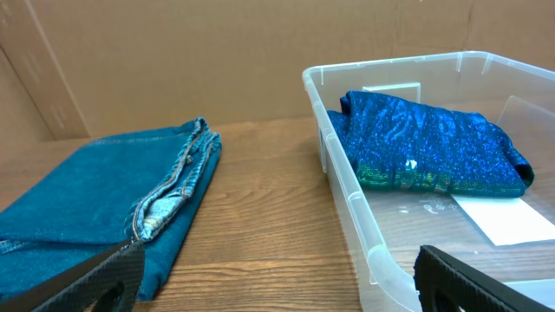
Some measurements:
What's the depth of the spot at (x=92, y=37) in this frame? Roughly is fine. 546 mm.
I want the one farther from the camera, the spot at (x=471, y=75) or the spot at (x=365, y=186). The spot at (x=471, y=75).
How much distance separates the camera from the spot at (x=110, y=97)? Roughly is fine. 606 mm.
which one closer to camera, the spot at (x=111, y=161) or the spot at (x=37, y=102)? The spot at (x=111, y=161).
what depth is the spot at (x=415, y=187) at
Roughly is fine. 346 mm.
how far apart the spot at (x=37, y=102) and the spot at (x=471, y=75)
Roughly is fine. 849 mm.
